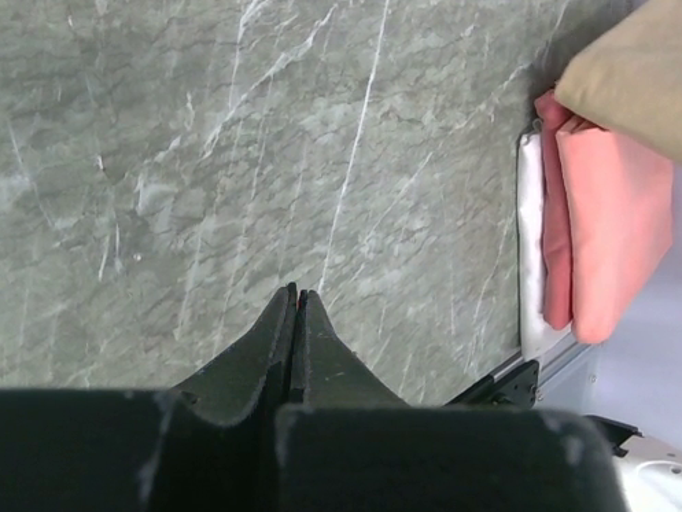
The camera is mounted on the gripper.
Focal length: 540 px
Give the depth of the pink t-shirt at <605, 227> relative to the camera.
around 49.8 cm

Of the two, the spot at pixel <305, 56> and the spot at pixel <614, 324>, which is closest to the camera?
the spot at pixel <305, 56>

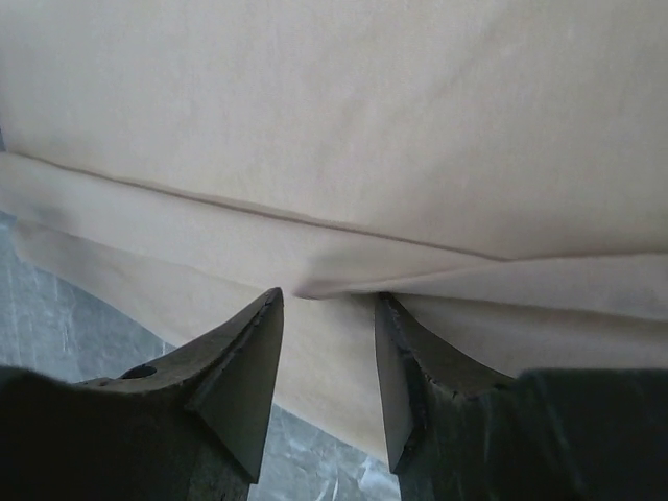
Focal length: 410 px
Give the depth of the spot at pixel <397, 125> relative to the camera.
around 13.1 cm

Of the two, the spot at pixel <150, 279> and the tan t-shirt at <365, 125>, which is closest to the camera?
the tan t-shirt at <365, 125>

